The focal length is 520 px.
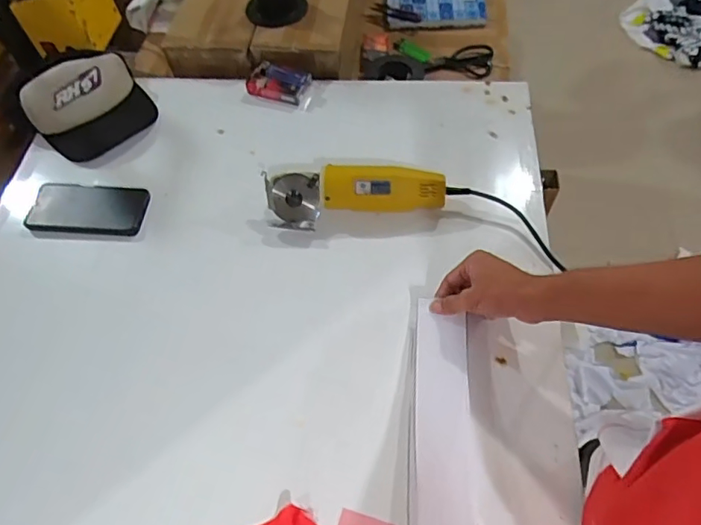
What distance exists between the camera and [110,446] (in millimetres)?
611

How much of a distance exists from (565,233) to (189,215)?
1666mm

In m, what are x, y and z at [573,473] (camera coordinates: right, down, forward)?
(0.237, 0.225, 0.555)

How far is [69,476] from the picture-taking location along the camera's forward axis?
59.8 centimetres

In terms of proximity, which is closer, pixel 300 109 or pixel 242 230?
pixel 242 230

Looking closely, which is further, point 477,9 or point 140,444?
point 477,9

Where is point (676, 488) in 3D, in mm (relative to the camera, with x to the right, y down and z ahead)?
(221, 153, 353)

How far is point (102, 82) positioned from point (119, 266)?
0.332 m

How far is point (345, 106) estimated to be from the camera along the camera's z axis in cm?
86.2

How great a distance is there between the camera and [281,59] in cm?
87.7

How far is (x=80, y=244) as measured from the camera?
744mm

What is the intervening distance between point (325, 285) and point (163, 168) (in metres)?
0.335

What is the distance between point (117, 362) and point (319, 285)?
27.6 centimetres

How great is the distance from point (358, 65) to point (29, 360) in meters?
0.796

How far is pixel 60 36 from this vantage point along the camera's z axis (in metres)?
0.930

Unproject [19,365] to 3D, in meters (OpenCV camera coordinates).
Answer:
(-0.432, 0.134, 0.681)

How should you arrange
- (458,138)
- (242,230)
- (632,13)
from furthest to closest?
1. (632,13)
2. (458,138)
3. (242,230)

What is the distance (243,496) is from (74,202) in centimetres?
49.5

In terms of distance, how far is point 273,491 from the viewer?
22.05 inches

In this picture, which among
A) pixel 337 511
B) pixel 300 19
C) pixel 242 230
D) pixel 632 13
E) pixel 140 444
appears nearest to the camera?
pixel 337 511

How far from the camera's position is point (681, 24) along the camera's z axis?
75.39 inches

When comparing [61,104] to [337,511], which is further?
[61,104]

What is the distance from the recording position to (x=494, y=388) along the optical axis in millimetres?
602
